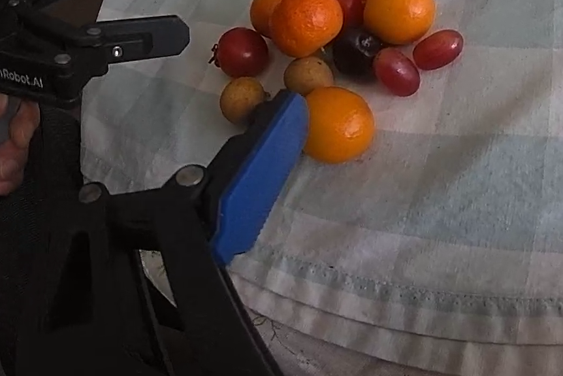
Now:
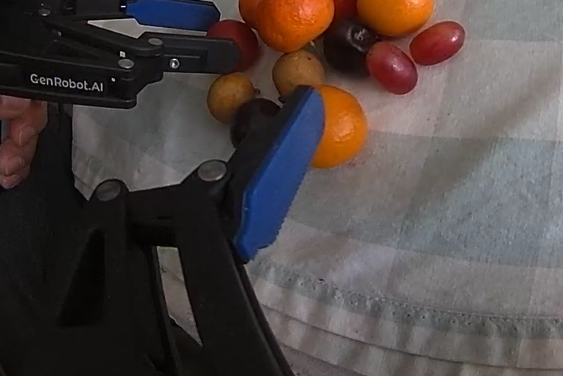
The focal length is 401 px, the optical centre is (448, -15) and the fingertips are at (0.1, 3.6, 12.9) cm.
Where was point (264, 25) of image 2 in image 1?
[279, 31]
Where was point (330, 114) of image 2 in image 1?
[337, 114]
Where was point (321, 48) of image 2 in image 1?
[330, 53]
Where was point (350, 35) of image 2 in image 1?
[358, 42]
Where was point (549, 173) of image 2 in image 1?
[542, 165]
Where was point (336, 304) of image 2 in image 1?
[346, 289]
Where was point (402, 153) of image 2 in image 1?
[406, 150]
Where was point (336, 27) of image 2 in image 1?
[344, 34]
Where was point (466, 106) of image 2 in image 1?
[464, 106]
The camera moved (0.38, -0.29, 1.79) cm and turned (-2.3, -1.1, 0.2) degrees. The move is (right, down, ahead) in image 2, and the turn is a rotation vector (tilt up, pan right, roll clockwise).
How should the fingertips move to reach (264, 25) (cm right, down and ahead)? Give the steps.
Match in image 1: (279, 31)
Lens distortion: large, but it mostly cancels out here
Corrected for the turn = (279, 31) rotated by (2.3, 1.1, -0.2) degrees = (289, 15)
Disparity in x = 289 − 264 = 25 px
Pixels from centre = 289 − 448 = -159 px
Depth = (focal length × move right − pixels from centre × move ahead) ÷ disparity = (401 × 0.38 − (-159) × 1.79) ÷ 25 = (152.38 − (-284.61)) ÷ 25 = 436.99 ÷ 25 = 17.5 cm
Right of the camera ≈ -8.7 cm
Down from the camera ≈ 1.9 cm
From the fingertips = (right, down, depth) − fingertips = (-8.7, 1.9, 17.5) − (0.1, 3.6, 12.9) = (-8.8, -1.7, 4.6) cm
Between the fingers? no
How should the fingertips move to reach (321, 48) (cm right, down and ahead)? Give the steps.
Match in image 1: (330, 53)
Lens distortion: small
Corrected for the turn = (330, 53) rotated by (2.3, 1.1, -0.2) degrees = (339, 37)
Disparity in x = 339 − 321 = 18 px
Pixels from centre = 339 − 448 = -109 px
Depth = (focal length × move right − pixels from centre × move ahead) ÷ disparity = (401 × 0.38 − (-109) × 1.79) ÷ 18 = (152.38 − (-195.11)) ÷ 18 = 347.49 ÷ 18 = 19.3 cm
Right of the camera ≈ -6.4 cm
Down from the camera ≈ 3.1 cm
From the fingertips = (right, down, depth) − fingertips = (-6.4, 3.1, 19.3) − (0.1, 3.6, 12.9) = (-6.5, -0.5, 6.4) cm
Between the fingers? no
